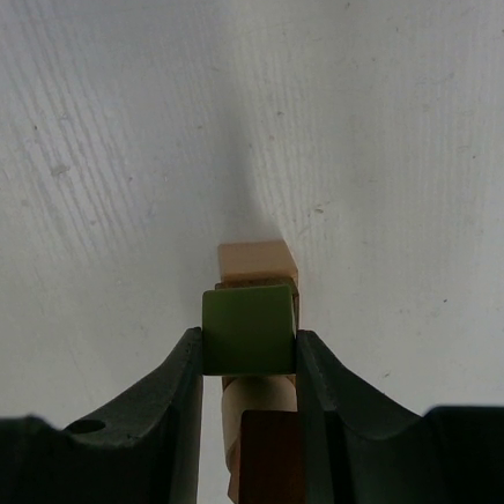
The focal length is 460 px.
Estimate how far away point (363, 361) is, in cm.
23.1
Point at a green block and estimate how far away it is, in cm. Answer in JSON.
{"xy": [249, 320], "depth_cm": 14.2}
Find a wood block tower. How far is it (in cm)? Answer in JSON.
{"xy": [256, 264], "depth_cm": 18.0}
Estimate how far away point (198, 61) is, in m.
0.162
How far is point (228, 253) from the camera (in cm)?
18.7
